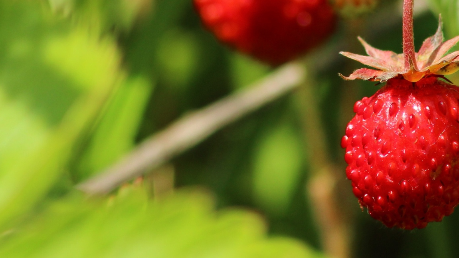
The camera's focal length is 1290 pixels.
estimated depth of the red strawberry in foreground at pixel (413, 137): 9.5 centimeters
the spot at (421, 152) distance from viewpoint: 9.5 centimeters
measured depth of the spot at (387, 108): 9.8 centimeters
